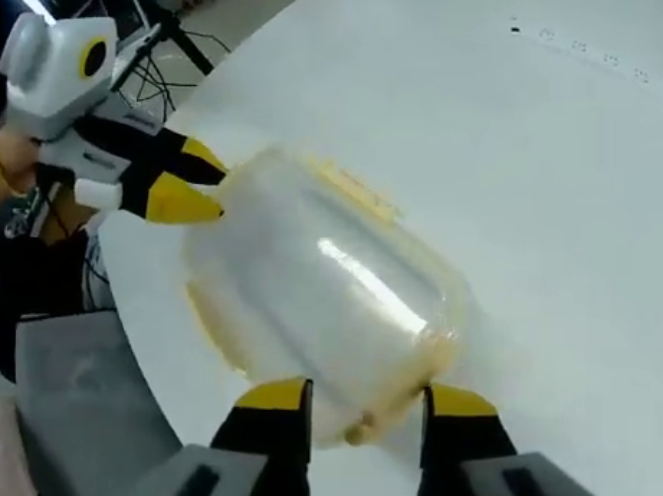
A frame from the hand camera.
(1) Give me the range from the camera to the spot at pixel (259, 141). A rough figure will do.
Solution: 33 cm.
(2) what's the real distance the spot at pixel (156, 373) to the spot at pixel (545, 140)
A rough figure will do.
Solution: 44 cm.
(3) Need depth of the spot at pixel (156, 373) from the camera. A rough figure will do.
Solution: 28 cm.
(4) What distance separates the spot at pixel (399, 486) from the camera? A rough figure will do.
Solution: 15 cm.
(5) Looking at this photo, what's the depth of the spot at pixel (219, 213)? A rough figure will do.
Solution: 18 cm.
